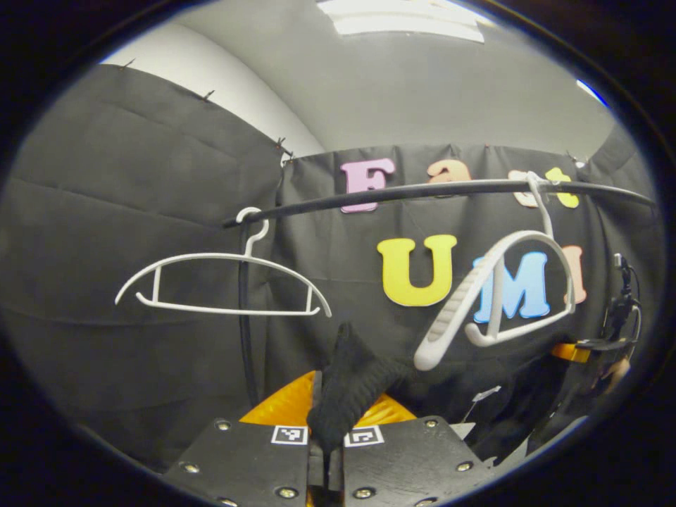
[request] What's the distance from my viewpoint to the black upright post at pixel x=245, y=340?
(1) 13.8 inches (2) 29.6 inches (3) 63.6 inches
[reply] 1
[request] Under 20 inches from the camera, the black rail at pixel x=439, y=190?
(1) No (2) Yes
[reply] 2
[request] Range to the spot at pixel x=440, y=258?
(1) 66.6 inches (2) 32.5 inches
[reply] 2
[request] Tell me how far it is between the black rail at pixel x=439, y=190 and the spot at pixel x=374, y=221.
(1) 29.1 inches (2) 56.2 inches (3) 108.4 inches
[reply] 1
